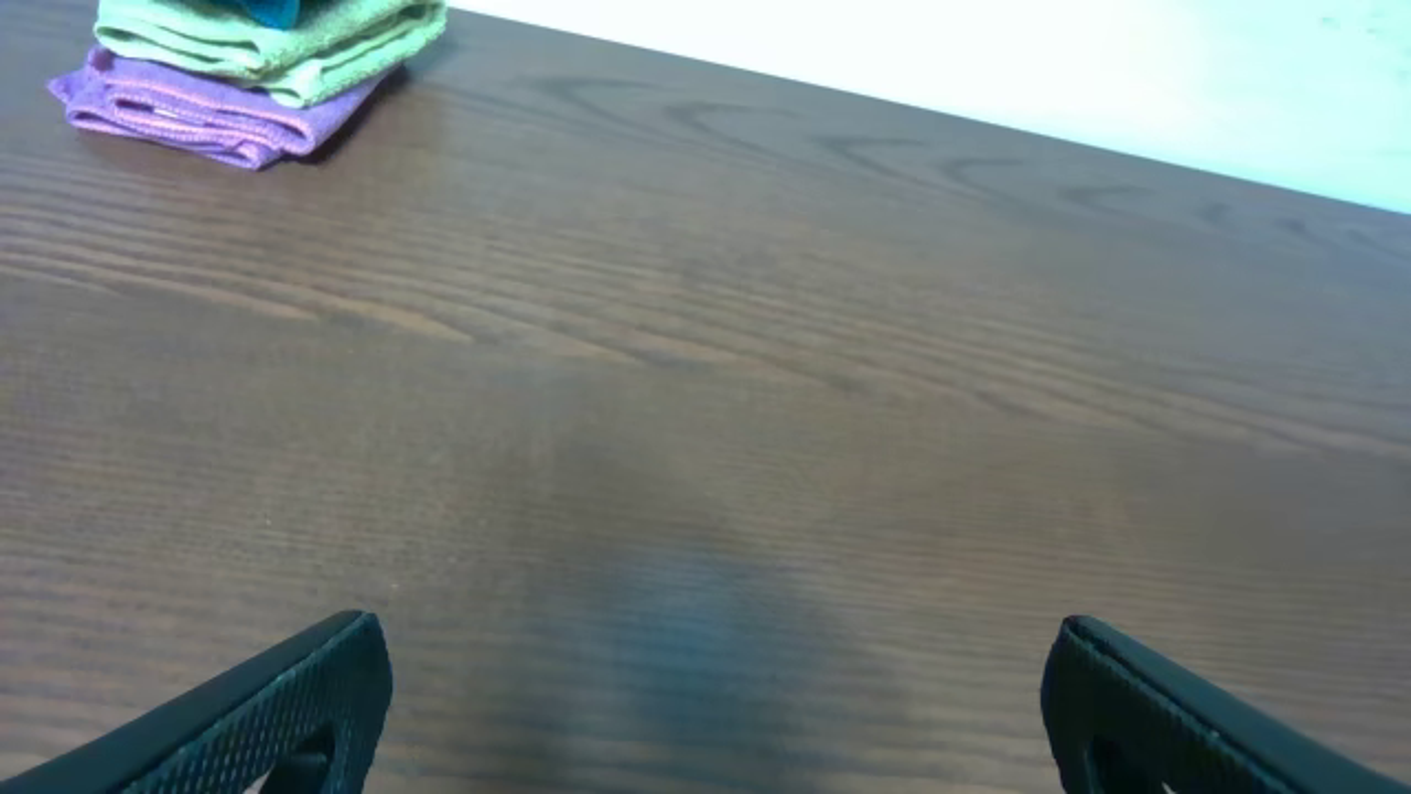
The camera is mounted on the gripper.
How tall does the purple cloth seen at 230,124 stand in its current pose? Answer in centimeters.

3.1 cm

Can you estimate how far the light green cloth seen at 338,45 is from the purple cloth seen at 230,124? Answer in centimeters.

7.1 cm

